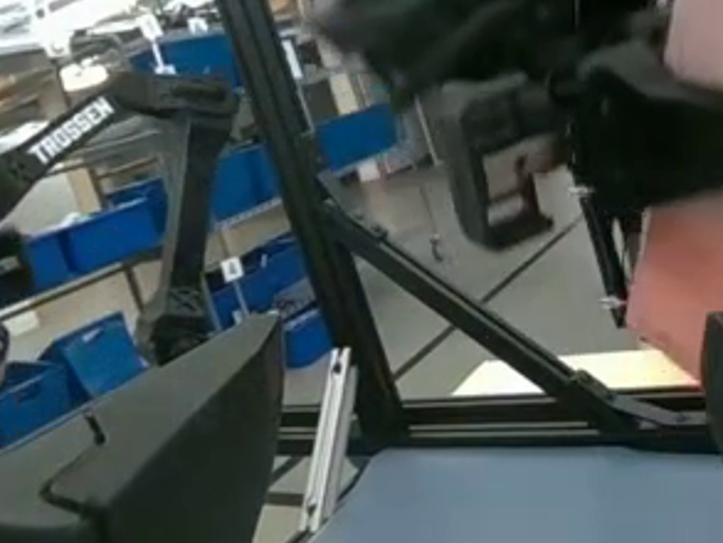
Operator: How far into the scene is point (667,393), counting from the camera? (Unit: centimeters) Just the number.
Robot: 61.4
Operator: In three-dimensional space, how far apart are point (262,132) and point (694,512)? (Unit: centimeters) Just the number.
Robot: 43.5
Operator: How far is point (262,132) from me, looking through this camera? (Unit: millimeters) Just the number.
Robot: 674
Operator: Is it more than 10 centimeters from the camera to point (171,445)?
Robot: No
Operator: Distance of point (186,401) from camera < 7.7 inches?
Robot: Yes
